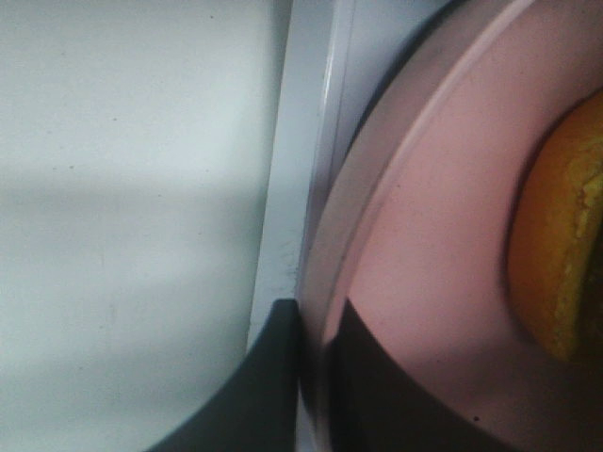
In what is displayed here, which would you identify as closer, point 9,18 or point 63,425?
point 9,18

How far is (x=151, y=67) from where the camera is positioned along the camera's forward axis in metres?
0.170

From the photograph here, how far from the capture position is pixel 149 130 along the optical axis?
17.3 centimetres

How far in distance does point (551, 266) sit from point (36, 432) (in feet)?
0.585

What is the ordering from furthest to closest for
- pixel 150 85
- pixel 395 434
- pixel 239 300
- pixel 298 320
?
pixel 239 300 → pixel 150 85 → pixel 298 320 → pixel 395 434

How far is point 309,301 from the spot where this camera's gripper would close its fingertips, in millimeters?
22

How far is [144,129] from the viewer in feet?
0.565

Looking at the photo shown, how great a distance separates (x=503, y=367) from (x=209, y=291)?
0.380ft

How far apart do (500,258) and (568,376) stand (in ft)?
0.168

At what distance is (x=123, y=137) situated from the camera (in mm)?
168

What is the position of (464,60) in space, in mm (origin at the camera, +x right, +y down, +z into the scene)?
(28, -25, 81)

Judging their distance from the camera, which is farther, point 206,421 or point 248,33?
point 248,33

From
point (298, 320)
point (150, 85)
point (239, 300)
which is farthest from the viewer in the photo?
point (239, 300)

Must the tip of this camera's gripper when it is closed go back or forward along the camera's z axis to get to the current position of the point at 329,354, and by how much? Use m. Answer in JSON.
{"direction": "back", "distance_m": 0.030}

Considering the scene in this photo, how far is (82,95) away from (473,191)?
12.7cm

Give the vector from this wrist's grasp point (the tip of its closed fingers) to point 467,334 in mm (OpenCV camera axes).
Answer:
(50, 7, 23)

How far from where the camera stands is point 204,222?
19.3 centimetres

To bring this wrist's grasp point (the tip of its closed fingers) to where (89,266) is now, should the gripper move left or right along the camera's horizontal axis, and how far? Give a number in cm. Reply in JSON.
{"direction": "left", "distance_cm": 7.6}

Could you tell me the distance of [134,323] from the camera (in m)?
0.183

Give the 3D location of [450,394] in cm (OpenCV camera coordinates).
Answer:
(4.5, 5.6, 14.4)

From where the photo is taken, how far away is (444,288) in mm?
136

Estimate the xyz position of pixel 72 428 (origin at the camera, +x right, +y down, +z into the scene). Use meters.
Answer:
(-0.085, 0.081, 0.176)

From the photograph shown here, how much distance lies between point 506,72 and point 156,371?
0.545 ft

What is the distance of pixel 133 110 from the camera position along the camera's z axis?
169mm

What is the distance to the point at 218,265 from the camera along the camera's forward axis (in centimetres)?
20.1

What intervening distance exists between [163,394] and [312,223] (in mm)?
99

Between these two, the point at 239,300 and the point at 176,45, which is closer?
the point at 176,45
